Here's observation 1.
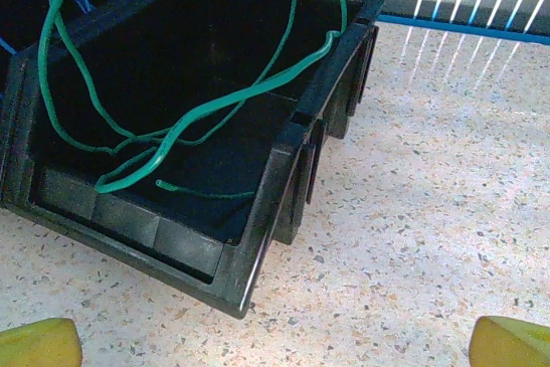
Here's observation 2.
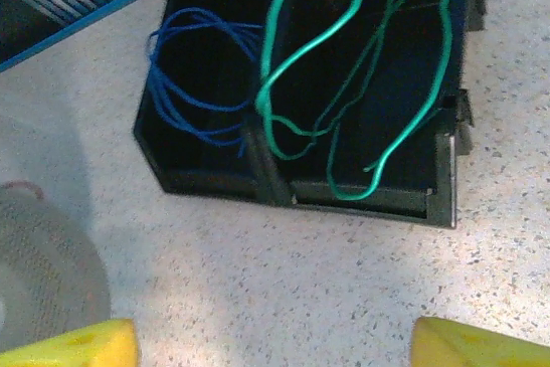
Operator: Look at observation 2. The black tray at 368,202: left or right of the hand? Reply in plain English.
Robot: For the black tray at 368,202, it's right.
